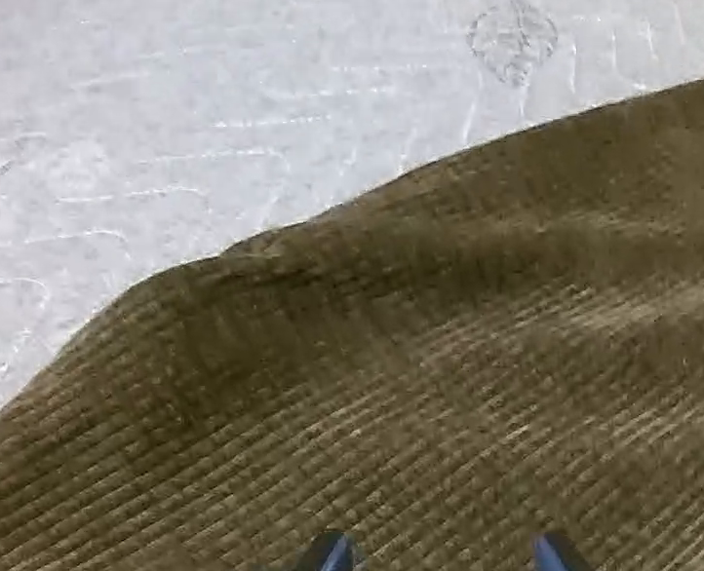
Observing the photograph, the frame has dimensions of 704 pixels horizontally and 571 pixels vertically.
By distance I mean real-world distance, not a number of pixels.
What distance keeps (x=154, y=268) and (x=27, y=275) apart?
79mm

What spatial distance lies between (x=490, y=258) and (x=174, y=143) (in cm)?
24.4

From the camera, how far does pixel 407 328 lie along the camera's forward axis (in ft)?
0.994

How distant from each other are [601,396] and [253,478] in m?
0.140

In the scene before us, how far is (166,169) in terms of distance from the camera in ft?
1.448

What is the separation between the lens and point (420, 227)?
319mm

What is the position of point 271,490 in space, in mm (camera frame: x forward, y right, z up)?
(259, -31, -74)

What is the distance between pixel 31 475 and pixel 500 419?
183 mm

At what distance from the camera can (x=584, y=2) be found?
1.982 ft

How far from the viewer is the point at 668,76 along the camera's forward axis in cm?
50.2

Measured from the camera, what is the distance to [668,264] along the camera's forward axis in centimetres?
32.9

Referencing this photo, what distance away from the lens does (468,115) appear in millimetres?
464

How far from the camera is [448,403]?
0.280 metres

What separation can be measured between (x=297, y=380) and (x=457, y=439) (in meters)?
0.067

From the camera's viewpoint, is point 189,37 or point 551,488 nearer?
point 551,488

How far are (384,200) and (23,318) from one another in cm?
19.9

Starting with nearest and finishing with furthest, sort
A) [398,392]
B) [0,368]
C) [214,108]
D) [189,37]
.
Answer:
[398,392], [0,368], [214,108], [189,37]

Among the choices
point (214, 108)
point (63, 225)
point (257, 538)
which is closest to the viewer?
point (257, 538)

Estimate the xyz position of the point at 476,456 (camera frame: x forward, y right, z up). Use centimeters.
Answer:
(26.3, 4.6, -6.4)

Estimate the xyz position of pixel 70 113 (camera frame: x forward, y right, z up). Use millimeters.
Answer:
(510, -213, 132)

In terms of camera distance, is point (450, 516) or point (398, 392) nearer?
point (450, 516)

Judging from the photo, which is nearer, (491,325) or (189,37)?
(491,325)

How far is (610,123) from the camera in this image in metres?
0.379
